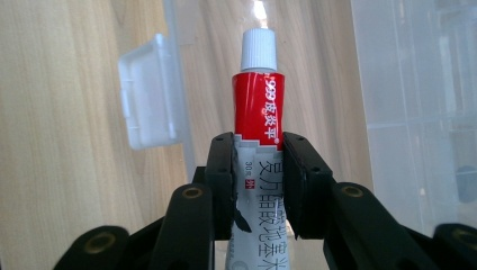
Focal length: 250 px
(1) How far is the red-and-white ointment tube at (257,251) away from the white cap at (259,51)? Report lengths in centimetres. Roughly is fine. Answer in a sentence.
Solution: The direct distance between the red-and-white ointment tube at (257,251) and the white cap at (259,51) works out to 7 cm.
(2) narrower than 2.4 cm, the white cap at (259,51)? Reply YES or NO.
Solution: YES
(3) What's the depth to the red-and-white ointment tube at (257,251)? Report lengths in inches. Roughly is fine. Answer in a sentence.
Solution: The red-and-white ointment tube at (257,251) is at a depth of 3 in.
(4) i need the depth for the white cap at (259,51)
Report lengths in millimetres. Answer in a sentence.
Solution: The camera sees the white cap at (259,51) at a depth of 88 mm.
